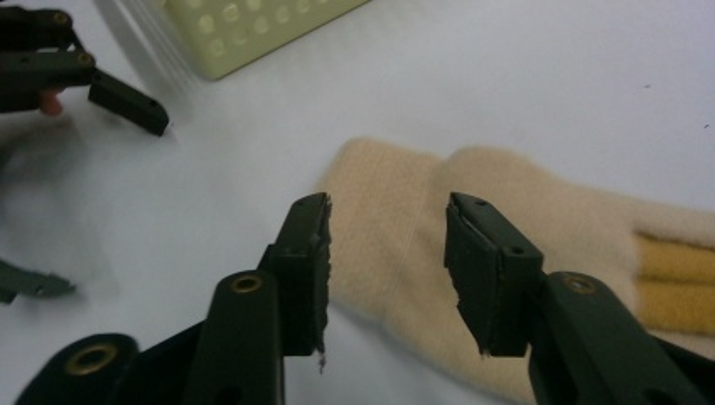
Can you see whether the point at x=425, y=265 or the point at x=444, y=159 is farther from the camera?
the point at x=444, y=159

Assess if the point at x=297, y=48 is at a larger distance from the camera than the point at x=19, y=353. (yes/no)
yes

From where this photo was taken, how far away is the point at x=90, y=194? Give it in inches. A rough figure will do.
about 8in

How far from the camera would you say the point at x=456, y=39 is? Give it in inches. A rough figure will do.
about 9in

